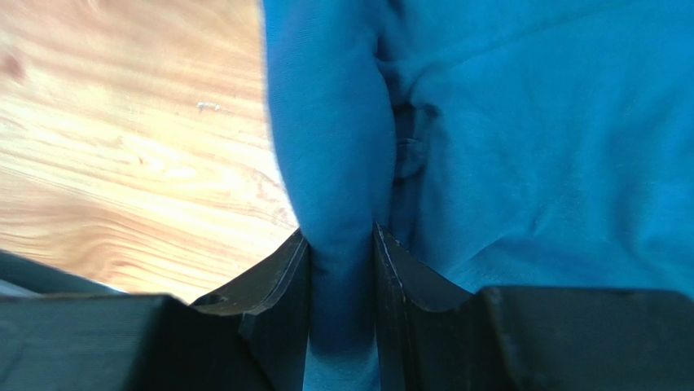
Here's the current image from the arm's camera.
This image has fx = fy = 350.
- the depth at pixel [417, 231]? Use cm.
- Around 16.3 centimetres.
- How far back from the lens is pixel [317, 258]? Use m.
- Its depth is about 0.127 metres.
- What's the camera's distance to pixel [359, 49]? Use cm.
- Its depth is about 14.0 centimetres.
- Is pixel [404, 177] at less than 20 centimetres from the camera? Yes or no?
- Yes
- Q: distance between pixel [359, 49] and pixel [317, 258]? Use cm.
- ~8.4 centimetres
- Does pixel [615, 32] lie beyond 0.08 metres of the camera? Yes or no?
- Yes
